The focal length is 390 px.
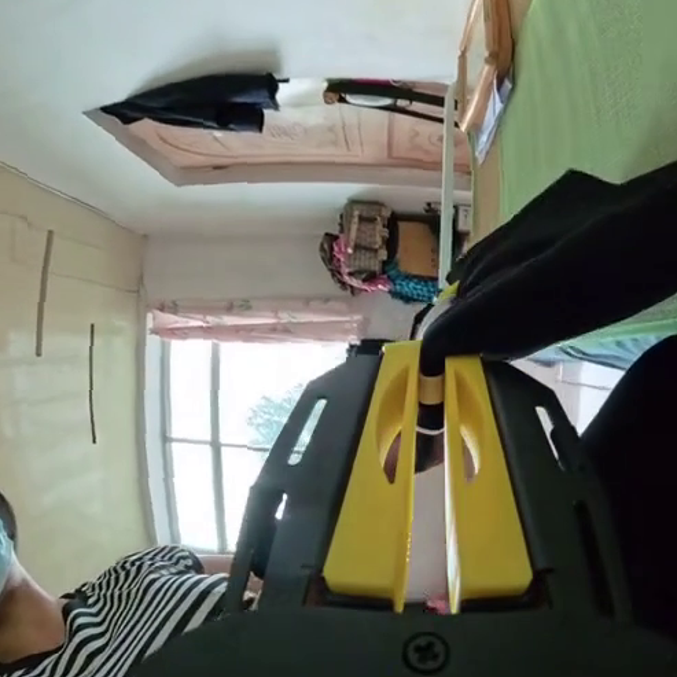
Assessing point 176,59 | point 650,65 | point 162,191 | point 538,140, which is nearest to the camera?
point 650,65

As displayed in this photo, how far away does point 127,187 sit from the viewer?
7.868 ft

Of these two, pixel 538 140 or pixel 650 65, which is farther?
pixel 538 140

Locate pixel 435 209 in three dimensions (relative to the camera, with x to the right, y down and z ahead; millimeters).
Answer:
(643, -897, 2527)

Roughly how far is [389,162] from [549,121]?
1.759 metres

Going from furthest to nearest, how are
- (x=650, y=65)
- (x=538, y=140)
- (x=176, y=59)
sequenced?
(x=176, y=59) → (x=538, y=140) → (x=650, y=65)

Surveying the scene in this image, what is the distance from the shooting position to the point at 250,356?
3621 millimetres

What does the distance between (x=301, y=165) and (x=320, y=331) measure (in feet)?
4.575

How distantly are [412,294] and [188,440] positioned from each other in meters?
2.698

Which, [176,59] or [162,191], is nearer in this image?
[176,59]

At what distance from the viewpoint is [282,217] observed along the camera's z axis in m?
2.983

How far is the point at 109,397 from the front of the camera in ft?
10.805

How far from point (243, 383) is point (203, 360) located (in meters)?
0.469

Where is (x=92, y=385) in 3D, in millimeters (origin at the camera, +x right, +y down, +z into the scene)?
(-2157, 367, 3068)

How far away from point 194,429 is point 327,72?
3444 mm

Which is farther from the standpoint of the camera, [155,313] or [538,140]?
[155,313]

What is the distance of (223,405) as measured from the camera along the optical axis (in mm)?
3720

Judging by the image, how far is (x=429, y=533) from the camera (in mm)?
3111

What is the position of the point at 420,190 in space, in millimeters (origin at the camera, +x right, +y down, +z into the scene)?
(484, -932, 2287)

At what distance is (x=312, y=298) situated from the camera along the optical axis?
3.296m

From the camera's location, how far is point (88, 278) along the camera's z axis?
9.458 ft

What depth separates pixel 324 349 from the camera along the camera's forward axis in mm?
3481

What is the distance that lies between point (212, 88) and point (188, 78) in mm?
120
